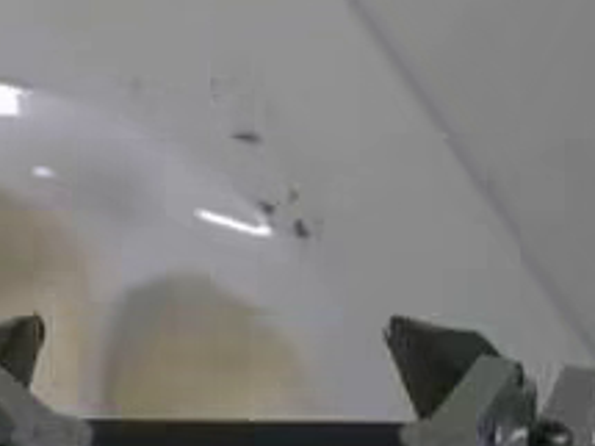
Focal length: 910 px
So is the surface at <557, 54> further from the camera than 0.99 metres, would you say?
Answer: no
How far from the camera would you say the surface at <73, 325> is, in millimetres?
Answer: 346 millimetres
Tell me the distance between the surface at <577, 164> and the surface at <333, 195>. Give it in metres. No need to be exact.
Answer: 0.15 metres
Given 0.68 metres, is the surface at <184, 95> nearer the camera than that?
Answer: yes
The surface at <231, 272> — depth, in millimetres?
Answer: 394 millimetres
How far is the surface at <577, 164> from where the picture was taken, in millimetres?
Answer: 516 millimetres
